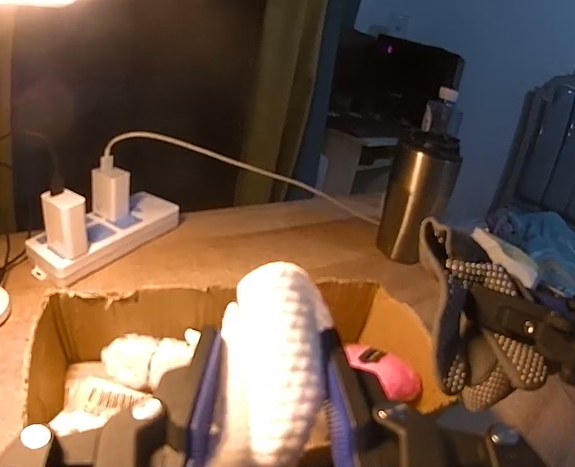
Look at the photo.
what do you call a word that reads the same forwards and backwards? a palindrome
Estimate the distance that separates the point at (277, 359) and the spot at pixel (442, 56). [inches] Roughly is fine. 73
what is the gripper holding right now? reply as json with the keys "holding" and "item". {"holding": true, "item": "white textured cloth"}
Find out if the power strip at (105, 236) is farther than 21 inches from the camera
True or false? False.
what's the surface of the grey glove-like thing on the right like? it's covered in rows of small, light raised dots.
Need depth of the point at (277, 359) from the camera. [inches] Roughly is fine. 4
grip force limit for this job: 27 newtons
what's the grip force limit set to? the grip force limit is 27 newtons.
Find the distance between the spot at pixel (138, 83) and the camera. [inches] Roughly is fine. 27
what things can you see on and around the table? cardboard box, power strip with chargers, white cable, metal tumbler, plastic bottle
